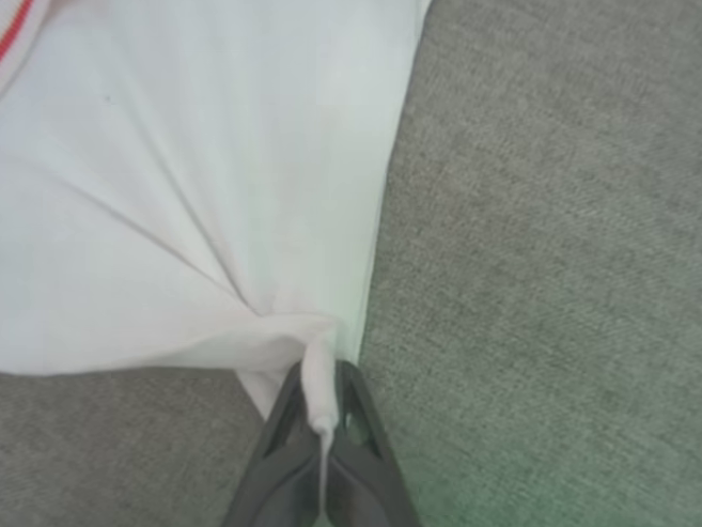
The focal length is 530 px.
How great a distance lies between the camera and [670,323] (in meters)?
0.106

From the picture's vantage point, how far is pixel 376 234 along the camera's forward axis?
10.7 cm

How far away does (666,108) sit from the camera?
0.387 feet

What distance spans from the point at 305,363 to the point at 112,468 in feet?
0.143

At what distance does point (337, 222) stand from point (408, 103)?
0.105ft

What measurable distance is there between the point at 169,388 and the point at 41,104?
0.065 metres

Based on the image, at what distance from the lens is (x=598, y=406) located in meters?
0.101

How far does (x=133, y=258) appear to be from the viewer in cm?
10.1

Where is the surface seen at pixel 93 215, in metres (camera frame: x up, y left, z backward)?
(0.009, 0.051, -0.102)

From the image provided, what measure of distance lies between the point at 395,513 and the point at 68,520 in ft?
0.221

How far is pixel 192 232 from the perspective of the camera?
4.03 inches

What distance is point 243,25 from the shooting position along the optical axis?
111mm

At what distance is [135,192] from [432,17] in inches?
2.95

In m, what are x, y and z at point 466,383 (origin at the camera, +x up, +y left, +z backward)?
(-0.023, -0.021, -0.101)

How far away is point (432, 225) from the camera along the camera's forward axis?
0.109 metres

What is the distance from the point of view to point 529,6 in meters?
0.123

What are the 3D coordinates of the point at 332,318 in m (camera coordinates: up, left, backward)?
(-0.010, 0.004, -0.100)
